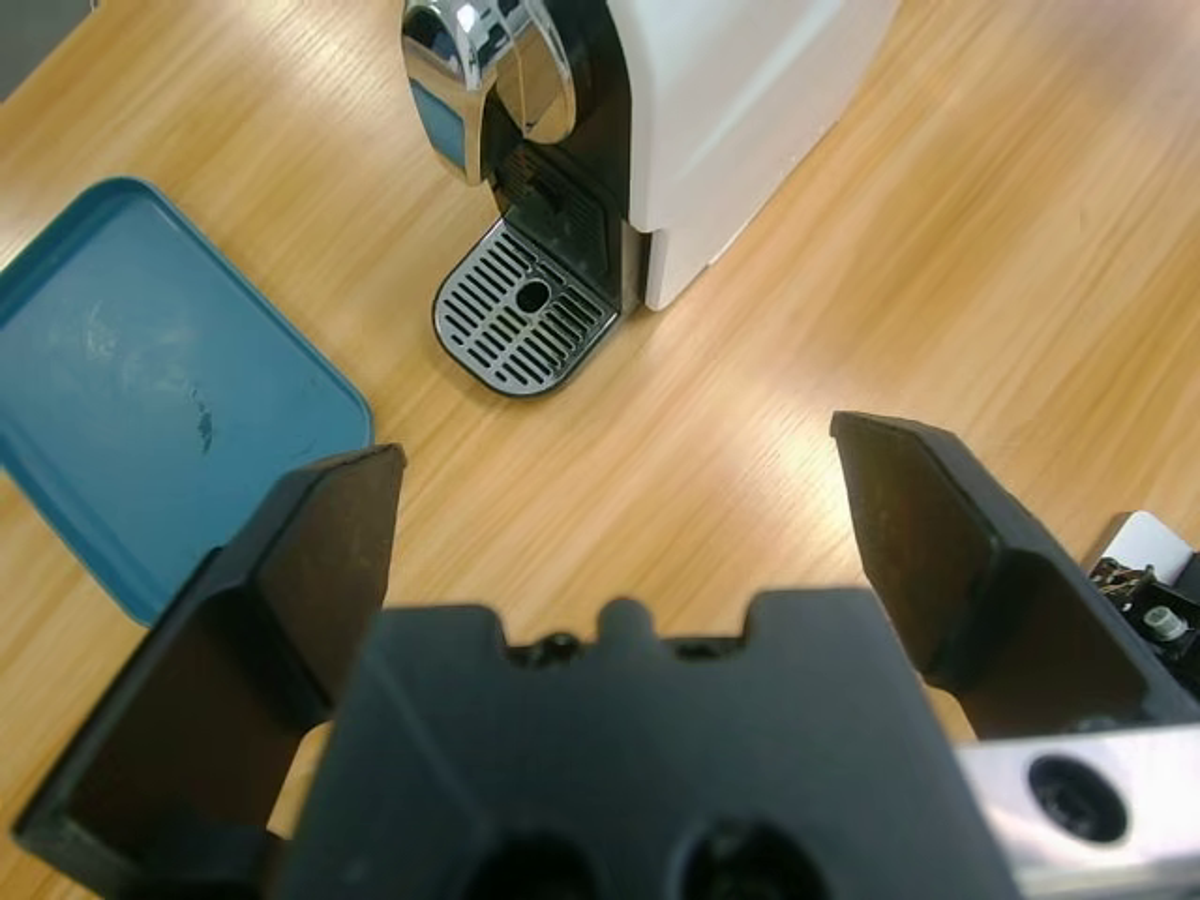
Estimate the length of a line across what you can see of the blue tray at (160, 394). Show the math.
Real size: about 17.0 cm
Edges: (24, 492), (256, 292)
Size in the image = sqrt((256 - 24)^2 + (492 - 292)^2) = 306 px
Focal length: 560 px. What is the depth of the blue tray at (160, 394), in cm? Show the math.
Distance = focal length * real size / size in the image = 560 * 17.0 / 306 = 31.1 cm
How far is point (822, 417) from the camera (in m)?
0.32
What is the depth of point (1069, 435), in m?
0.32
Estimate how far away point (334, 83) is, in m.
0.33
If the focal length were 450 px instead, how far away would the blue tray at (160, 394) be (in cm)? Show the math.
Distance = focal length * real size / size in the image = 450 * 17.0 / 306 = 25.0 cm
